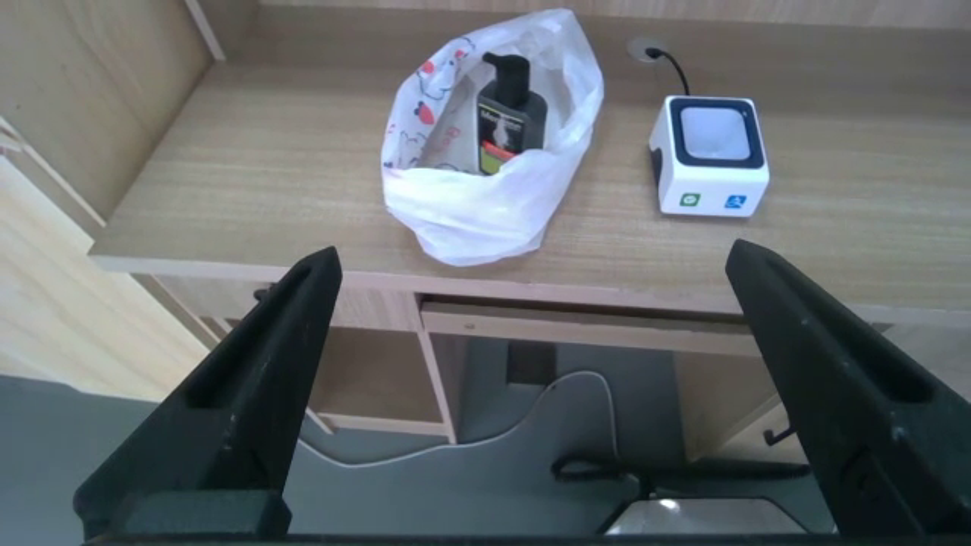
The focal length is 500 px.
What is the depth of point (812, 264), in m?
0.486
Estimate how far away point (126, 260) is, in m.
0.495
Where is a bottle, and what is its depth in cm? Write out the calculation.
Position in the image: (510, 106)
Endpoints: (477, 113), (545, 113)
Size in the image = 545 − 477 = 68 px
Actual size ≈ 6.6 cm
Depth = focal length × actual size / size in the image = 500 × 6.6 / 68 = 48.5 cm
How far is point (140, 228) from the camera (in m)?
0.511
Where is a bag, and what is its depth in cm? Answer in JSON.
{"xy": [477, 214], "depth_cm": 43.4}
